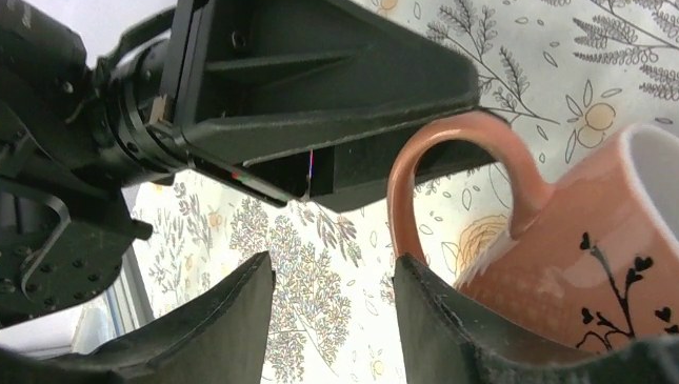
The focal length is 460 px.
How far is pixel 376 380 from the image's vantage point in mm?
248

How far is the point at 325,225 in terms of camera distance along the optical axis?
288 millimetres

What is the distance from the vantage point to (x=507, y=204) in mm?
200

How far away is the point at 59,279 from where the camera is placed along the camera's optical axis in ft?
0.713

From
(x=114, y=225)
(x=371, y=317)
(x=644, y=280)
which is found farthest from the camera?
(x=371, y=317)

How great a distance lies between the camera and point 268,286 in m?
0.137

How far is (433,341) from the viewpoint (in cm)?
8.9

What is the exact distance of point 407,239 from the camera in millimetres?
143

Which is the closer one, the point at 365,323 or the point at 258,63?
the point at 258,63

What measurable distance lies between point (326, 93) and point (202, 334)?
0.257 feet

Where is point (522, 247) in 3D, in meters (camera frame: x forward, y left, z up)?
(0.121, -0.049, -0.015)

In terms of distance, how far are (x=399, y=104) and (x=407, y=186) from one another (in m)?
0.030

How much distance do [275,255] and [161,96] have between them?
198 mm

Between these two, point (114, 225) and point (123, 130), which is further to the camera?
point (114, 225)

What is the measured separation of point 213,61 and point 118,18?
0.399m

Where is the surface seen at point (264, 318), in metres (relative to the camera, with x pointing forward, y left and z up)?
(0.127, 0.021, -0.036)

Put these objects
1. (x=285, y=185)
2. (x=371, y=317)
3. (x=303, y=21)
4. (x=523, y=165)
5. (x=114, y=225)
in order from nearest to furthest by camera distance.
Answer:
1. (x=523, y=165)
2. (x=303, y=21)
3. (x=285, y=185)
4. (x=114, y=225)
5. (x=371, y=317)

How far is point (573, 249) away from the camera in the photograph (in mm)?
108

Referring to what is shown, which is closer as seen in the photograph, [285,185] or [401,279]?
[401,279]

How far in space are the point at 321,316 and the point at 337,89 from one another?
0.189 meters

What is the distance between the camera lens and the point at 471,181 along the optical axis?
21.5cm

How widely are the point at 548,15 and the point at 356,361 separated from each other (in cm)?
20.1

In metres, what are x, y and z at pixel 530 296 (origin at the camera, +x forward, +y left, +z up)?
(0.115, -0.048, -0.026)
